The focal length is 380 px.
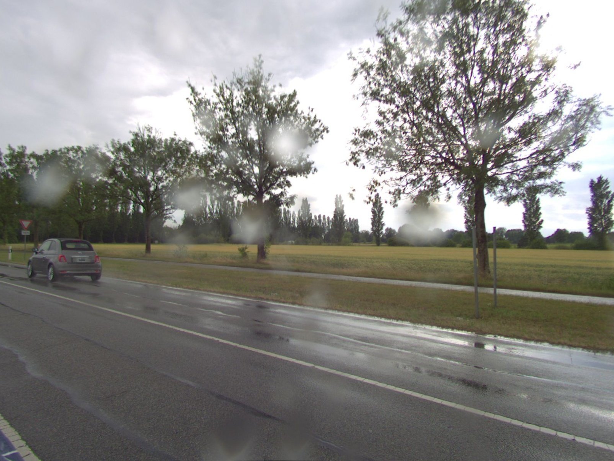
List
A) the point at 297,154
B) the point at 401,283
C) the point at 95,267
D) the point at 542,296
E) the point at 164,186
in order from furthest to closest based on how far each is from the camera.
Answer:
the point at 164,186
the point at 297,154
the point at 401,283
the point at 95,267
the point at 542,296

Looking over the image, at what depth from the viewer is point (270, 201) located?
23261mm

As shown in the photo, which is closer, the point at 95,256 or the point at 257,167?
the point at 95,256

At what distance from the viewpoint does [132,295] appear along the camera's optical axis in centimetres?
1008

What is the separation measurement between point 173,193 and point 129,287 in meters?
23.7

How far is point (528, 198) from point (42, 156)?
2177 inches

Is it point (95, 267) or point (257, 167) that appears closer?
point (95, 267)

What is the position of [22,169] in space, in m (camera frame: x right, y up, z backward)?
(-36.18, 7.44, -46.32)

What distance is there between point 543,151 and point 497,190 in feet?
8.91

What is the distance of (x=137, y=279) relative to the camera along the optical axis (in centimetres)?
1422

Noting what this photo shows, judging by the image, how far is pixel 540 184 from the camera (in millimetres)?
14083

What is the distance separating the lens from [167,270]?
19.8m

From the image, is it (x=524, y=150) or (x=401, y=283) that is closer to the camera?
(x=401, y=283)

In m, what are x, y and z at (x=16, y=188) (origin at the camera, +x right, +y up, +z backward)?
(-36.08, 5.11, -45.22)

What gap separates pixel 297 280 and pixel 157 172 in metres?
19.2

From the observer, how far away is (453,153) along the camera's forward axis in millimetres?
15631

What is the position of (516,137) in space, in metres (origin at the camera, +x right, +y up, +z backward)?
(7.77, 3.35, -14.81)

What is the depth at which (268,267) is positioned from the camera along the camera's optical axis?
2195 centimetres

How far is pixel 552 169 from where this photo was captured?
16624mm

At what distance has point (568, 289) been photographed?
43.9 feet

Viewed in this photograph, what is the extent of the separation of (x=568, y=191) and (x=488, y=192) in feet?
11.5

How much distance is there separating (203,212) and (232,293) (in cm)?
2680

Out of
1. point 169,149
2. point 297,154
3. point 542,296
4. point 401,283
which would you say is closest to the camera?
point 542,296
